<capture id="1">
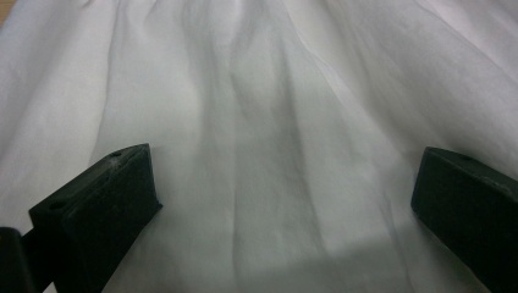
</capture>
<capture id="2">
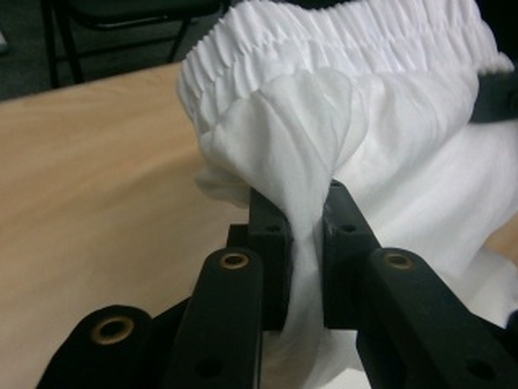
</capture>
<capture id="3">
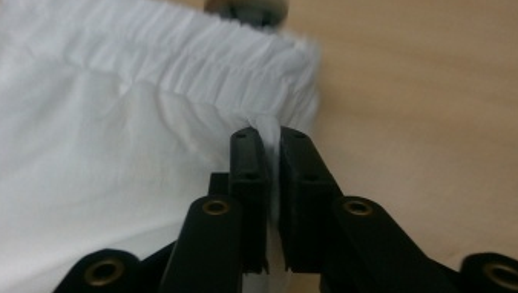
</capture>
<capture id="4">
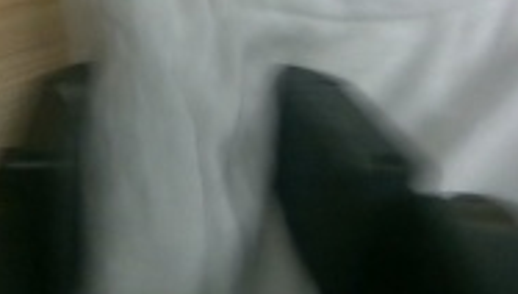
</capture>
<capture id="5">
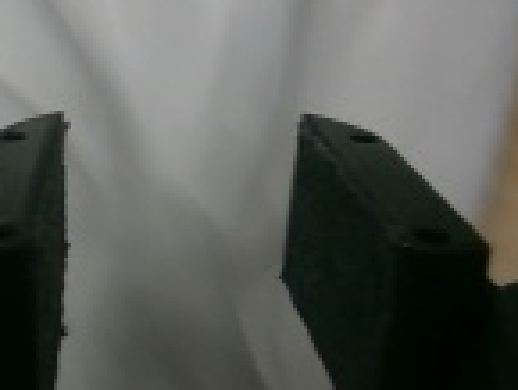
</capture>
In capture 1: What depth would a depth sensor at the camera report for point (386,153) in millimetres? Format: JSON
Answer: {"result_mm": 99}
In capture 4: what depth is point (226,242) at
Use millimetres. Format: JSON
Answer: {"result_mm": 94}
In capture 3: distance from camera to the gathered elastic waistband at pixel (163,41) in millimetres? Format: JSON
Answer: {"result_mm": 160}
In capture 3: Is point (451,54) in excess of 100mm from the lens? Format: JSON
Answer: {"result": true}
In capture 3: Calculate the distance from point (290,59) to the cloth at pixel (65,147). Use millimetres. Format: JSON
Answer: {"result_mm": 111}
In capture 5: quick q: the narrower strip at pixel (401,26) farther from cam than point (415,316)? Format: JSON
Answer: {"result": true}
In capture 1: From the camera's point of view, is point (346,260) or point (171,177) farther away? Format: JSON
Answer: {"result": "point (171,177)"}
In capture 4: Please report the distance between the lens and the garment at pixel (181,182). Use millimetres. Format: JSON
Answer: {"result_mm": 94}
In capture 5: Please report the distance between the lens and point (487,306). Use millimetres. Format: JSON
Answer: {"result_mm": 79}
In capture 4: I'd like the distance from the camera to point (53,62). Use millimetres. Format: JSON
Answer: {"result_mm": 104}
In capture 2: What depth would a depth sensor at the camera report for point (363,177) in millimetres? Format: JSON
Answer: {"result_mm": 127}
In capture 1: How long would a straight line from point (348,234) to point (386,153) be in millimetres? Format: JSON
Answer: {"result_mm": 34}
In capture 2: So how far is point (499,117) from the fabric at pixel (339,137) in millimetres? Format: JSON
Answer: {"result_mm": 123}
